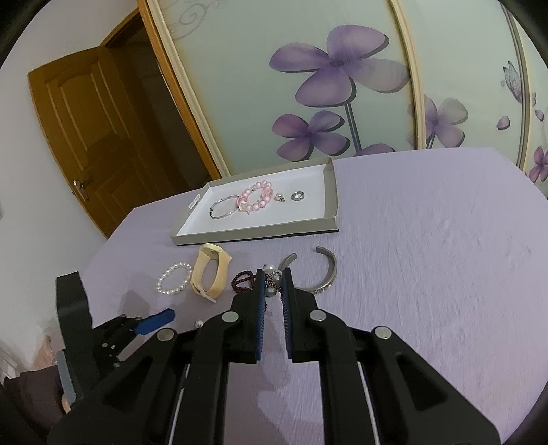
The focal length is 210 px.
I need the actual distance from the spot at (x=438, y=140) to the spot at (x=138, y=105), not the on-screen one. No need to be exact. 220 centimeters.
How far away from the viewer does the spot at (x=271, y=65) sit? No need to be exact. 57 centimeters.
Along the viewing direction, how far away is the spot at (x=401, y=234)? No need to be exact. 24 centimeters.
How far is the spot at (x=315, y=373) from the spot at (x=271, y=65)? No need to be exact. 79 centimeters.
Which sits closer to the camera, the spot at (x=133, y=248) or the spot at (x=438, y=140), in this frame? The spot at (x=133, y=248).
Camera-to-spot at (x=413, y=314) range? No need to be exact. 16 centimeters.
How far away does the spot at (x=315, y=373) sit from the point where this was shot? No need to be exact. 15 centimeters.
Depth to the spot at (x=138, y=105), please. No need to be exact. 142 centimeters.
